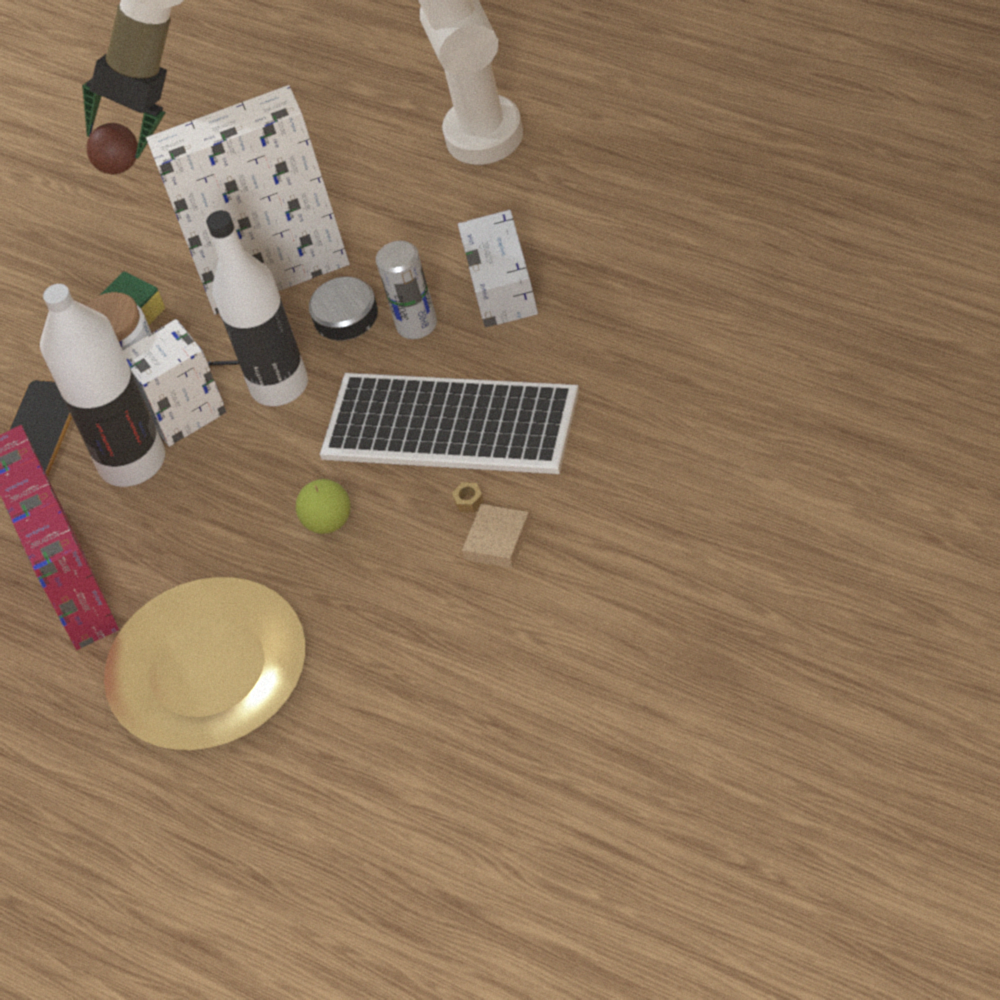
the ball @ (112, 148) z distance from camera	3.25 metres
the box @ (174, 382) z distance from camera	3.16 metres
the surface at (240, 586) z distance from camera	3.06 metres
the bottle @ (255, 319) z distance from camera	3.12 metres
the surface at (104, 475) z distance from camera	3.20 metres
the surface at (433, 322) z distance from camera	3.26 metres
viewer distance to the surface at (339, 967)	2.74 metres
